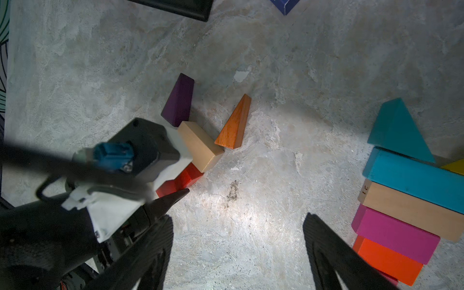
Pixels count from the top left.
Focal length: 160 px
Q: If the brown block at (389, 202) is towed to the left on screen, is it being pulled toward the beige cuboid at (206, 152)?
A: Yes
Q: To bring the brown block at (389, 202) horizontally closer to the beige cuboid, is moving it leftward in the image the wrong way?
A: No
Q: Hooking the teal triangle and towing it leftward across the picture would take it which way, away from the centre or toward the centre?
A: Toward the centre
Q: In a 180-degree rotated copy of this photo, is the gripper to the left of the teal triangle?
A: No
